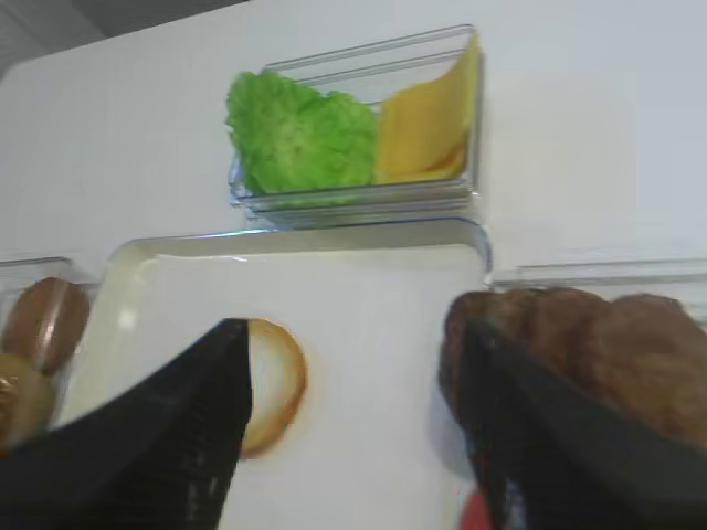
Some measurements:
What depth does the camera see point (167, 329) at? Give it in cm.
48.6cm
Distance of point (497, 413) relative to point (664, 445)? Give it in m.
0.030m
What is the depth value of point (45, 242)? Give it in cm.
61.8cm
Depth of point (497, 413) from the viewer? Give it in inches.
3.7in
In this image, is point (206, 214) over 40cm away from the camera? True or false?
True
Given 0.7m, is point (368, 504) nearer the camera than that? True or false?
True
